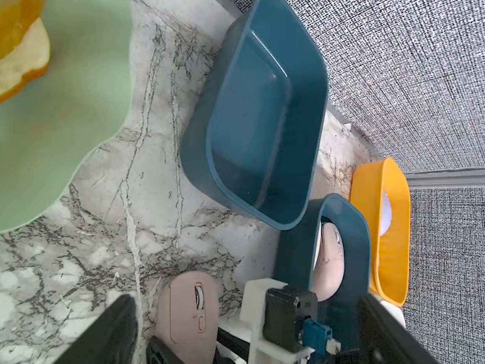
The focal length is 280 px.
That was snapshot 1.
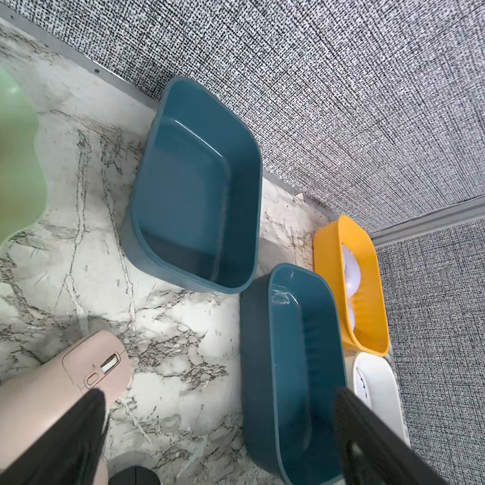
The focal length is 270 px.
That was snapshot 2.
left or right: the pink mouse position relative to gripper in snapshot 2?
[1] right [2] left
2
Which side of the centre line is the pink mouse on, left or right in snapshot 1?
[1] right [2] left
1
